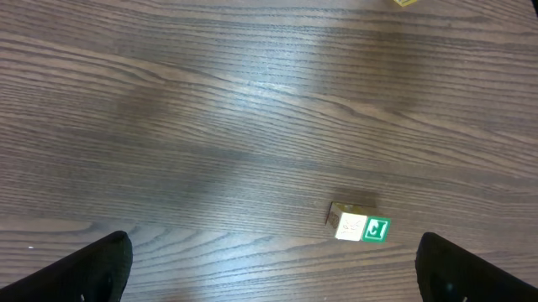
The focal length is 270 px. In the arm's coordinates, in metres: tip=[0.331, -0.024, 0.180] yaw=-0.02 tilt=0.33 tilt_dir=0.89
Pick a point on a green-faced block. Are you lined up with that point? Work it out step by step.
Green-faced block: pixel (378, 223)
Spot straight below the gripper: (230, 148)
Offset right in the picture ≈ 0.157 m
Offset up in the picture ≈ -0.083 m
Picture right, in the arm's axes = (cos(yaw), sin(yaw)) = (cos(-0.02), sin(-0.02)) = (1.000, -0.020)
Picture up, in the arm's axes = (-sin(yaw), cos(yaw)) = (0.020, 1.000)
Move = offset right · picture right + offset up · picture up = 0.157 · (1.000, -0.020) + (-0.083) · (0.020, 1.000) = (0.155, -0.086) m
Goal = tip + move = (0.331, -0.024) + (0.155, -0.086) = (0.486, -0.110) m
Distance to move = √(0.155² + (-0.086)²) = 0.177 m
Lined up (within 0.02 m)? 0.177 ≥ 0.02, so no
